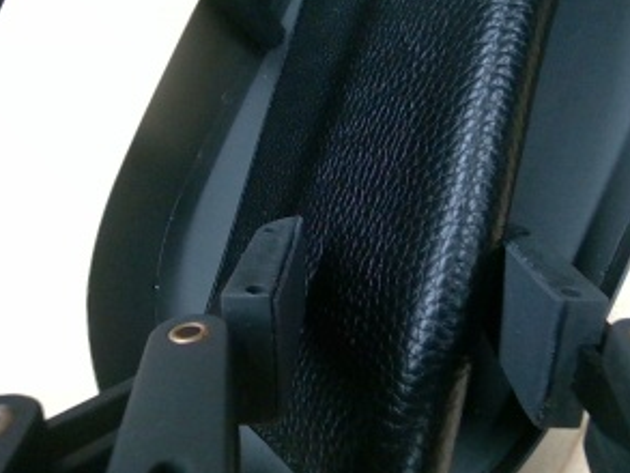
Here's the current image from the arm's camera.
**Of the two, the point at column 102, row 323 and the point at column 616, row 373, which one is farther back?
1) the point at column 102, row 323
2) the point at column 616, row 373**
1

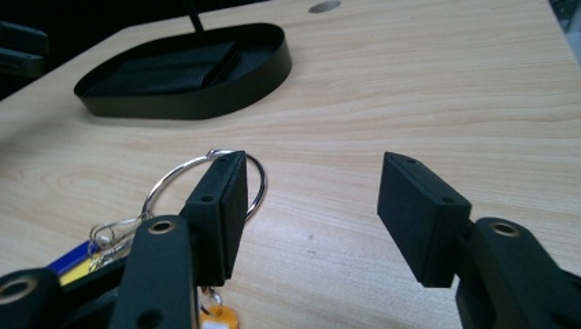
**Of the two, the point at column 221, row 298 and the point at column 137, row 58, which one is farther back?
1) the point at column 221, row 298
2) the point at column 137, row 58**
2

